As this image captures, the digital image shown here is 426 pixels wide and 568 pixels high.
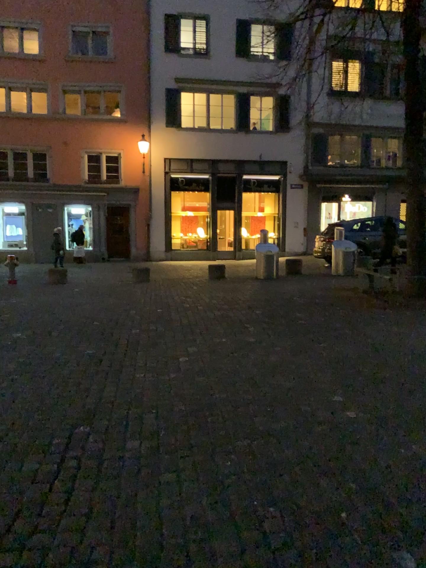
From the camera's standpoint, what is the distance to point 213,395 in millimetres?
3488

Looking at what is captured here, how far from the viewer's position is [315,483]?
90.4 inches

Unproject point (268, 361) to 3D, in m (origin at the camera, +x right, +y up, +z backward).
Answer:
(0.52, -0.77, -4.31)

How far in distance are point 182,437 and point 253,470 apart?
21.7 inches

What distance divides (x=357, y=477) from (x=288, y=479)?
35cm

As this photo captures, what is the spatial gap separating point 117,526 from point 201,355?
8.44ft

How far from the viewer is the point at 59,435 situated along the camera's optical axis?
9.36 ft

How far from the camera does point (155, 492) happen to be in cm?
224

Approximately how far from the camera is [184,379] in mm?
3848

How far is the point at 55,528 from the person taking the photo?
1.98 meters

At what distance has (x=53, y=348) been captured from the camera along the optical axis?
4719mm

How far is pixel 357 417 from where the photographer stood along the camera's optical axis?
3.08 metres

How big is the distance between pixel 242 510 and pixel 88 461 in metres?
0.91

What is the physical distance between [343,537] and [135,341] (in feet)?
11.0

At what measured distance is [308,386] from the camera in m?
3.66

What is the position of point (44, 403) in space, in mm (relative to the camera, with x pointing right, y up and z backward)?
(-1187, -892, -3326)

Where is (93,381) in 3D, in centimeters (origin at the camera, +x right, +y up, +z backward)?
(-96, -84, -379)
